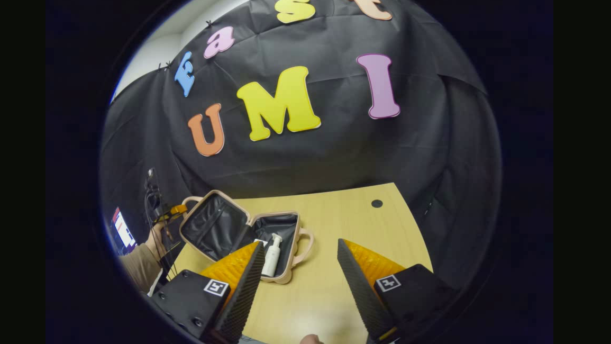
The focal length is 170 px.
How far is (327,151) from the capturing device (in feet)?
2.491

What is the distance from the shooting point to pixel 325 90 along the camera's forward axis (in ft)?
2.102

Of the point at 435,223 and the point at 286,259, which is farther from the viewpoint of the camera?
the point at 435,223

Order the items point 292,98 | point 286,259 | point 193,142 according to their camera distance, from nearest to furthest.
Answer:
point 286,259 → point 292,98 → point 193,142

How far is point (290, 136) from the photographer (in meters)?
0.761

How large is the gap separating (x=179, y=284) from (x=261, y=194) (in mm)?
912

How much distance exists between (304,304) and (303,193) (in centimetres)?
61.8

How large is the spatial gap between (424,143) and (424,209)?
461 mm

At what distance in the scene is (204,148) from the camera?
2.957 ft

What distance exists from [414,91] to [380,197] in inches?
22.97

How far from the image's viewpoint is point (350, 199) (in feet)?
2.549

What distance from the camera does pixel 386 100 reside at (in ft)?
2.028

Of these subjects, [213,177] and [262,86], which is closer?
[262,86]

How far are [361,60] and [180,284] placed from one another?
2.729ft

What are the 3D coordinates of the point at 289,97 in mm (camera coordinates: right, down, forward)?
(-65, -363, 677)

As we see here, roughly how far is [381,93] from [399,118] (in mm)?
146

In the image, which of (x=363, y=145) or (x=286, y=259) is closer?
(x=286, y=259)

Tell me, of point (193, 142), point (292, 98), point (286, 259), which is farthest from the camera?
point (193, 142)

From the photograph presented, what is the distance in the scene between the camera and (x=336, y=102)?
2.158 ft

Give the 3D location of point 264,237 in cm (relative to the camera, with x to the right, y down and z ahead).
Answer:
(-16.5, 29.5, 64.1)

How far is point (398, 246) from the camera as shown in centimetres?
47.4

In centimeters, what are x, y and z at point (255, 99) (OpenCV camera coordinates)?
(-21.9, -37.4, 70.2)

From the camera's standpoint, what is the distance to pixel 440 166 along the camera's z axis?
2.349 feet
